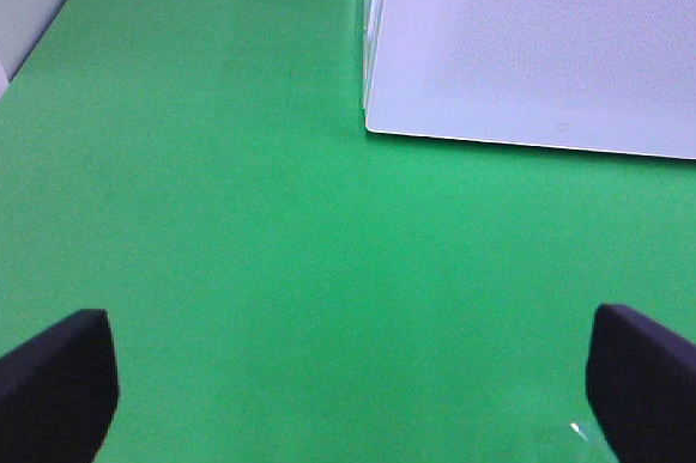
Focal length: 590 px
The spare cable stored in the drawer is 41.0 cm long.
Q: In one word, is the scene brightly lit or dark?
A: Bright
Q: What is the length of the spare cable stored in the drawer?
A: 41.0 cm
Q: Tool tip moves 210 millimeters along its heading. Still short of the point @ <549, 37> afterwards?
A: Yep.
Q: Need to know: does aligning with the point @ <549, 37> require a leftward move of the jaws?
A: Nope.
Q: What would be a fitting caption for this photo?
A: A gripper's view of a mostly bare green surface with a pale object at the top right.
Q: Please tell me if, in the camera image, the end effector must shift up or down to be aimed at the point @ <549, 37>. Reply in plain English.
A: Head up to aim at the point @ <549, 37>.
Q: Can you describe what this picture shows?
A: Two dark gripper fingers poke in at the lower corners above a plain green surface, with part of a whitish, straight-edged object at the upper right.
